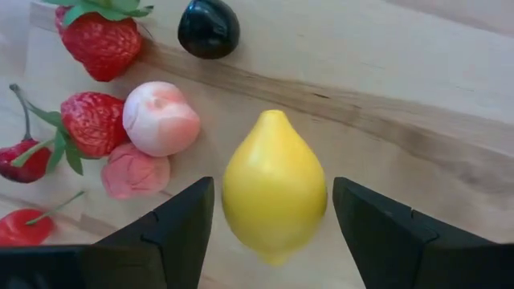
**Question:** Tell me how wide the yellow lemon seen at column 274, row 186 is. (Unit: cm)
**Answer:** 4.5 centimetres.

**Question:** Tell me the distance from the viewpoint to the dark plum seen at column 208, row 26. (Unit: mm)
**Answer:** 105 millimetres.

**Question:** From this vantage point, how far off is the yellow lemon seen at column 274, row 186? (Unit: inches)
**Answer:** 3.8 inches.

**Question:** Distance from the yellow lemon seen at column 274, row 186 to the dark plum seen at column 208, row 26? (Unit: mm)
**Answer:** 69 millimetres.

